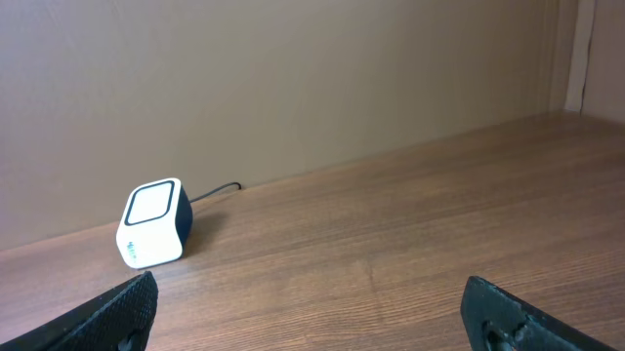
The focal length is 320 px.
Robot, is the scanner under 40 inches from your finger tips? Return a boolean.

true

